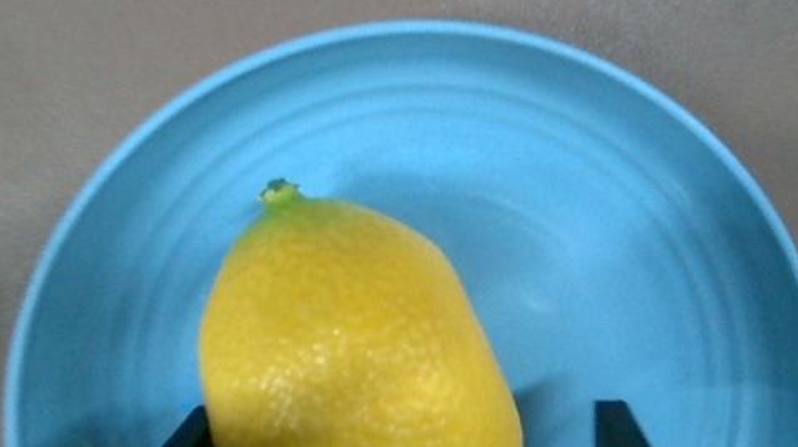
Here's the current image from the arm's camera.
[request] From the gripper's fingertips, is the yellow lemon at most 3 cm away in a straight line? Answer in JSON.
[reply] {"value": false}
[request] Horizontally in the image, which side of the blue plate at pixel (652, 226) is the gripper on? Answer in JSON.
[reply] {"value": "left"}
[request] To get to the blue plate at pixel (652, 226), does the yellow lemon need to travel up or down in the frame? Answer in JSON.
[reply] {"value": "up"}
